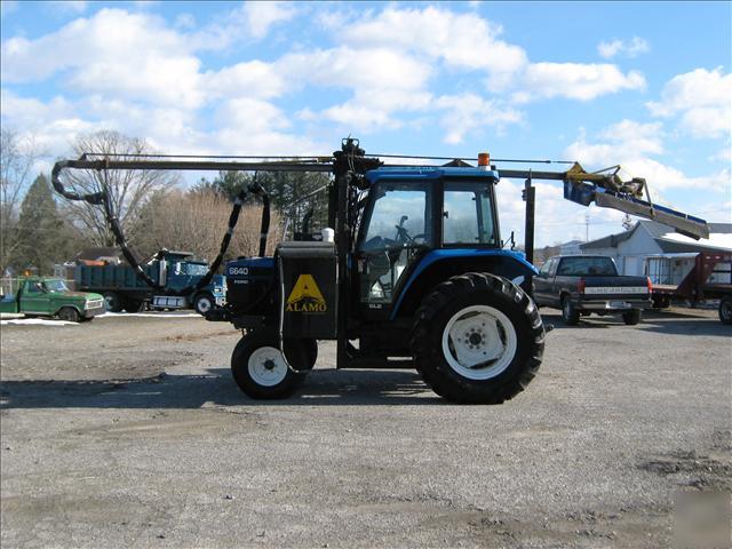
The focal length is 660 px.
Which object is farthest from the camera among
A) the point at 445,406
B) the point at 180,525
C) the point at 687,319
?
the point at 687,319

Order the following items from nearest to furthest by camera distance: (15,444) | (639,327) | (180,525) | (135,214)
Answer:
(180,525), (15,444), (639,327), (135,214)

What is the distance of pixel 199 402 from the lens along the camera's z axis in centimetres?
805

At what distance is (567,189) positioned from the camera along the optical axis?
33.9 feet

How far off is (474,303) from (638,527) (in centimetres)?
387

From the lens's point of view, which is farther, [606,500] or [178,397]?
[178,397]

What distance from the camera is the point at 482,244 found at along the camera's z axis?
818 cm

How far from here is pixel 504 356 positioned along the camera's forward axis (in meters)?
7.95

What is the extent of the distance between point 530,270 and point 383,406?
251cm

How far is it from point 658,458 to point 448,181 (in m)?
3.99

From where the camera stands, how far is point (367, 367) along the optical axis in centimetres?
807

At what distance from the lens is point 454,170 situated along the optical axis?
26.8 feet

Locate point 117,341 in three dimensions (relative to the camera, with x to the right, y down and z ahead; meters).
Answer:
(-5.88, 1.58, 15.59)

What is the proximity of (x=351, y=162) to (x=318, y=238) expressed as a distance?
3.55 feet

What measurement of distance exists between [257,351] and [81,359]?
516cm

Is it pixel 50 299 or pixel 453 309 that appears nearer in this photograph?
pixel 453 309

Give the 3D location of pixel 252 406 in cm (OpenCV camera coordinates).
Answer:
(-134, 155, 776)

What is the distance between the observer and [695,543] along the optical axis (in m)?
3.98

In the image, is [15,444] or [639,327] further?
[639,327]

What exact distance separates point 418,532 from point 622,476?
6.22 ft

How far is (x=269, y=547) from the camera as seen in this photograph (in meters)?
4.11

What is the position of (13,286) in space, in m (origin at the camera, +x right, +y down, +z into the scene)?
(-20.80, 0.71, 38.91)

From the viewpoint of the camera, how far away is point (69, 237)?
205 ft
